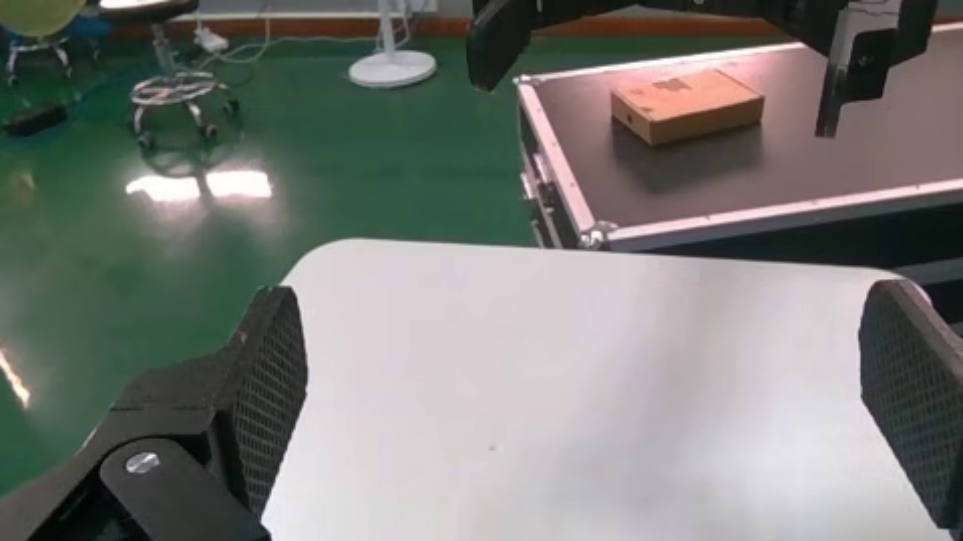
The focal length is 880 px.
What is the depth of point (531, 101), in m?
1.749
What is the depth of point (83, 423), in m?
1.838
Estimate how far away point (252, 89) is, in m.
3.310
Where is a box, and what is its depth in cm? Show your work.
Position in the image: (674, 109)
Opposite edges: (618, 121), (751, 90)
Size in pixels = √((751 - 618)² + (121 - 90)²) = 137 px
Physical size ≈ 27.0 cm
Depth = focal length × physical size / size in pixels = 880 × 27.0 / 137 = 173.4 cm
